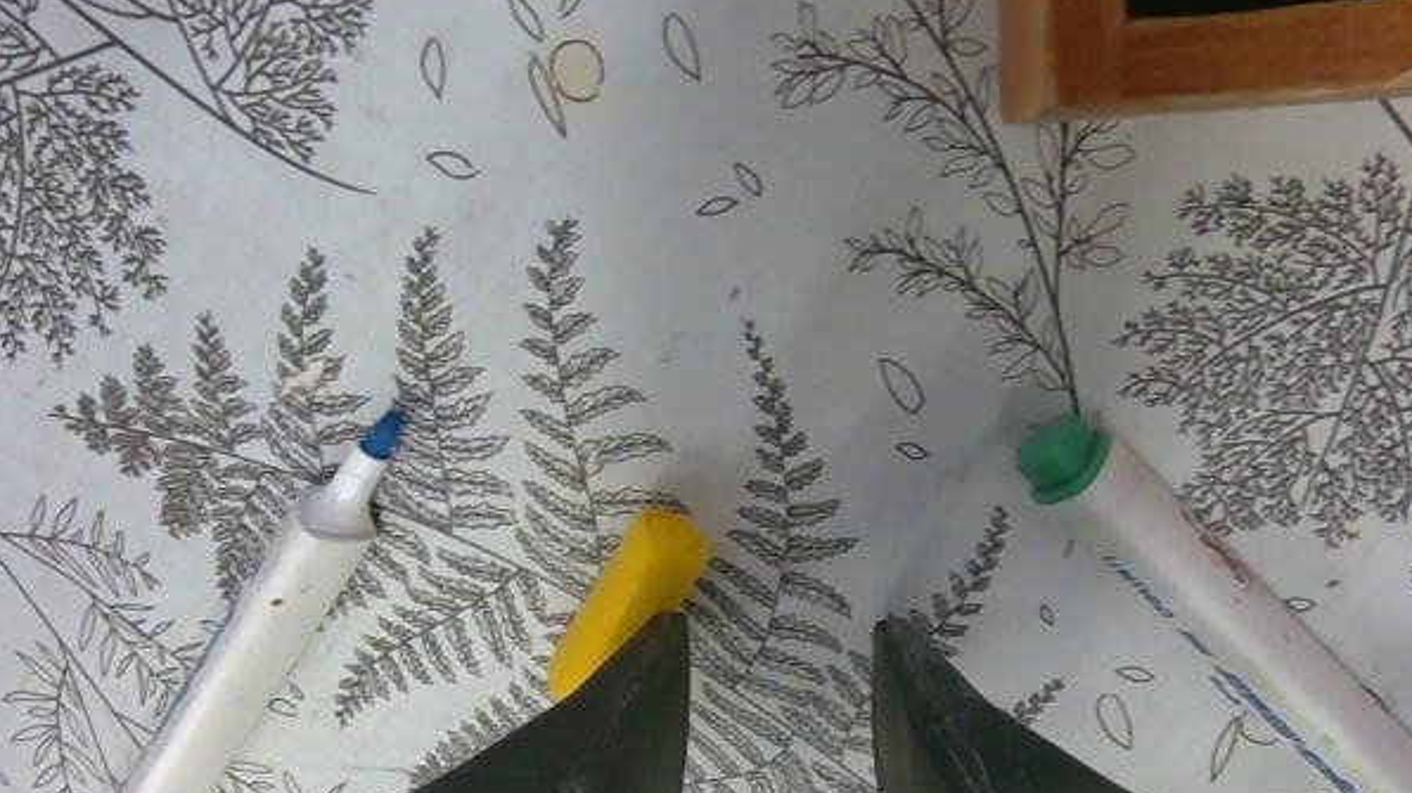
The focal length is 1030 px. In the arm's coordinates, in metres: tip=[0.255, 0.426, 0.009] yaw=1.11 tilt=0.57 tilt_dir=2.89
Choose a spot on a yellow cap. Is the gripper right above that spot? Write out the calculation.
Yellow cap: pixel (659, 559)
Spot straight below the gripper: (782, 620)
Offset right in the image ≈ -0.017 m
Offset up in the image ≈ 0.011 m
Image right, in the arm's axes = (cos(yaw), sin(yaw)) = (cos(1.11), sin(1.11)) = (0.445, 0.896)
Image up, in the arm's axes = (-sin(yaw), cos(yaw)) = (-0.896, 0.445)
Move = offset right × image right + offset up × image up = -0.017 × (0.445, 0.896) + 0.011 × (-0.896, 0.445) = (-0.017, -0.010) m
Target = tip + move = (0.255, 0.426) + (-0.017, -0.010) = (0.238, 0.416) m
Distance to move = √((-0.017)² + (-0.010)²) = 0.01972 m
Lined up (within 0.02 m)? 0.01972 < 0.02, so yes
